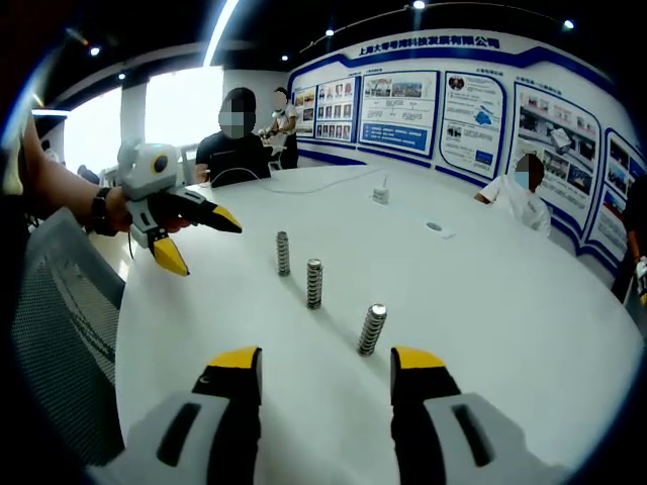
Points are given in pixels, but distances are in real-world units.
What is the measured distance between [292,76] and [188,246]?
5064 millimetres

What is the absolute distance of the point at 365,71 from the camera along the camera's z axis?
2149 millimetres

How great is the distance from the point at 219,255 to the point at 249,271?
0.07 meters

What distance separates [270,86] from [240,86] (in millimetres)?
715

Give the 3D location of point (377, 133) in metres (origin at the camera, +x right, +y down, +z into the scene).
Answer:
(0.657, -1.517, 2.445)

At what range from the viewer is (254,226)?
0.39 m

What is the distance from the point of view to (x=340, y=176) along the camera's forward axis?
815mm

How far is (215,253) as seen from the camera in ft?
0.99

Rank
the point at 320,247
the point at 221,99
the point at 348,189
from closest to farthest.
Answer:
the point at 320,247
the point at 348,189
the point at 221,99

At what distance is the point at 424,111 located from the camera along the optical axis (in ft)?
5.86

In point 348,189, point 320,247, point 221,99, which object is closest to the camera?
point 320,247

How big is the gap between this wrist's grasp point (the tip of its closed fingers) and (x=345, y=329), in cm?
8.0

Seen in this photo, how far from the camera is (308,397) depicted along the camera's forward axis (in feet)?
0.46

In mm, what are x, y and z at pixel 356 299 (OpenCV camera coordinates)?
(34, 58, 241)

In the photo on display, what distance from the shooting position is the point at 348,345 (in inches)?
7.35

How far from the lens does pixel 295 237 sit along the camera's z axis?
0.36 metres

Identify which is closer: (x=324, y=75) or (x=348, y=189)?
(x=348, y=189)

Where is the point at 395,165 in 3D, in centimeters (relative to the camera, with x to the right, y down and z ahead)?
(85.1, -105.3, 241.5)

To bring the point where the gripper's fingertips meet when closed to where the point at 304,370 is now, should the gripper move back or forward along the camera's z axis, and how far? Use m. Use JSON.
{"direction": "forward", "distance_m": 0.035}

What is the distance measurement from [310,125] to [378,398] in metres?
4.27

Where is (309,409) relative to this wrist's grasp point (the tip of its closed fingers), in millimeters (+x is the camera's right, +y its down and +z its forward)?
(-17, 61, 4)

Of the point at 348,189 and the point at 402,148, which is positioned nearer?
the point at 348,189

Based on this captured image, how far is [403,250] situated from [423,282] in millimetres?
86

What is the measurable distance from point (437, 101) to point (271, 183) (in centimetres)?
209.6

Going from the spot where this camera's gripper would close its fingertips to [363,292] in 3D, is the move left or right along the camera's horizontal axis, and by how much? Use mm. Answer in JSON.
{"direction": "right", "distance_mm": 40}

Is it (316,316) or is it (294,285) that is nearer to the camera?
(316,316)

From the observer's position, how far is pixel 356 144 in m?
2.83
